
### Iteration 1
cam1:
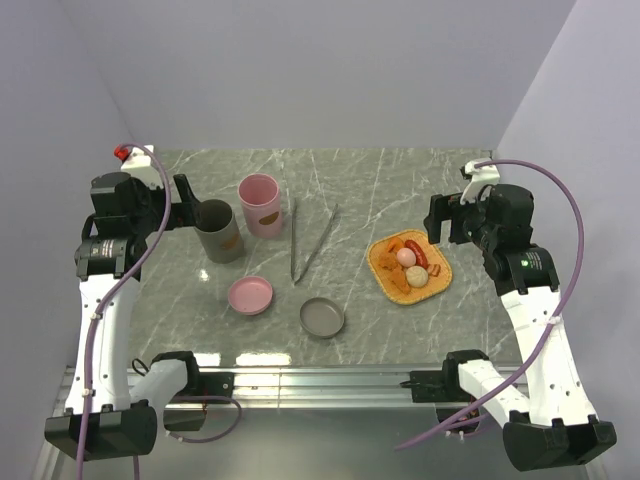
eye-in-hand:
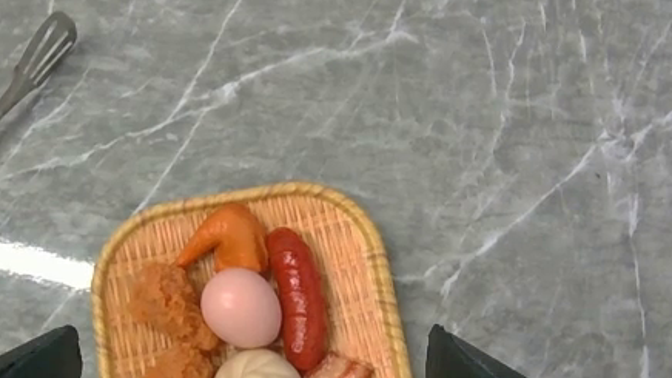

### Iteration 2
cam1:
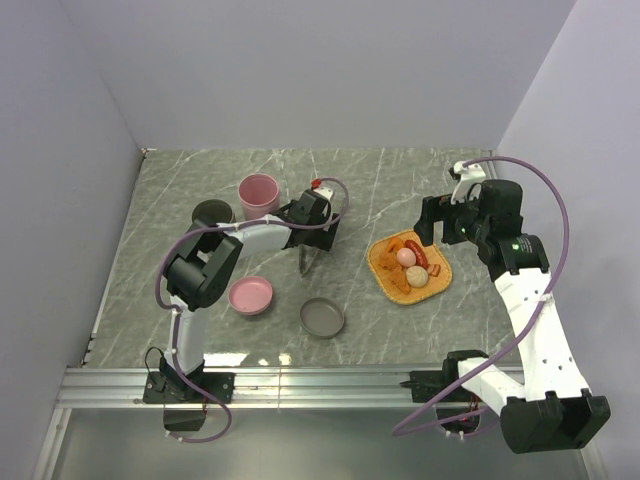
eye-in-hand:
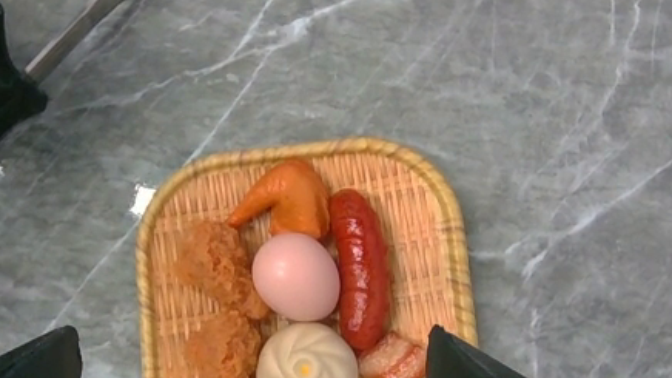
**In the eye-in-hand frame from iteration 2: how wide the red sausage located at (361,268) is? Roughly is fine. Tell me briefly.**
To grasp the red sausage located at (361,268), the gripper must open about 0.03 metres.

